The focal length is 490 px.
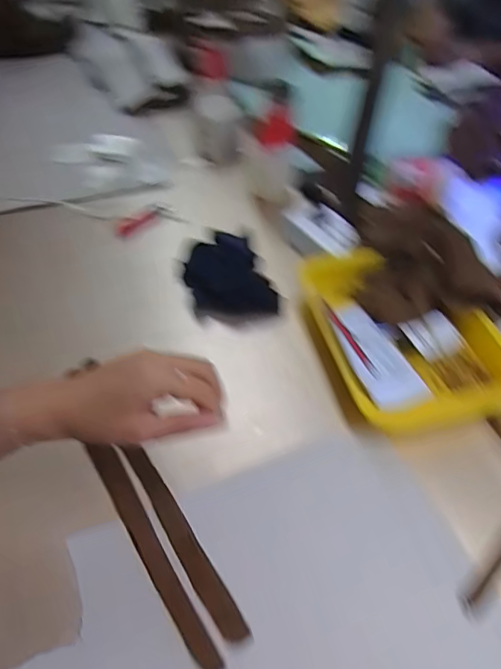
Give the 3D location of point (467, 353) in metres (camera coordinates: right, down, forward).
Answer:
(0.247, 0.022, 0.555)

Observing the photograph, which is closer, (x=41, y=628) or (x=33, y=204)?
(x=41, y=628)

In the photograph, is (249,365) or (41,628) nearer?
(41,628)

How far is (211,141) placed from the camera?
0.86m

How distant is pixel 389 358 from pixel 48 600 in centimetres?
42.7

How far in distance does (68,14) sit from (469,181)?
92.4 cm

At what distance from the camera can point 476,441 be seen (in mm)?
499

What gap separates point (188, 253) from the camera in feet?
2.21

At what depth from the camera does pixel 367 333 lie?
600mm

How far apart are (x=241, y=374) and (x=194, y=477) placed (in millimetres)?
132

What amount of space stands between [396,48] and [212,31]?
0.45 m

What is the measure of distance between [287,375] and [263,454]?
98mm

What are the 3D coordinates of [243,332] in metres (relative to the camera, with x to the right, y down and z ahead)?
(-0.009, -0.002, 0.603)

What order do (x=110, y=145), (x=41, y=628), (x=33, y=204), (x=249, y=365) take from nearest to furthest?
(x=41, y=628) < (x=249, y=365) < (x=33, y=204) < (x=110, y=145)

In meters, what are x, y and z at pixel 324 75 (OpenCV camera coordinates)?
(0.171, -0.597, 1.120)

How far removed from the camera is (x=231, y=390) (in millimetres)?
539

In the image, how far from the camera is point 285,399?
530mm

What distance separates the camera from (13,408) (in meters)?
0.34

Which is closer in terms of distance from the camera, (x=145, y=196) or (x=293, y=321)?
(x=293, y=321)

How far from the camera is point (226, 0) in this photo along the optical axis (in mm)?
1070

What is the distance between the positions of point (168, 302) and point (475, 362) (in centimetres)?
38.8

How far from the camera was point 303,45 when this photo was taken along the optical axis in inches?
40.36

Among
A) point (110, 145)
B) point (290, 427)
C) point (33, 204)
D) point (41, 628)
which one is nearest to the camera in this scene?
point (41, 628)
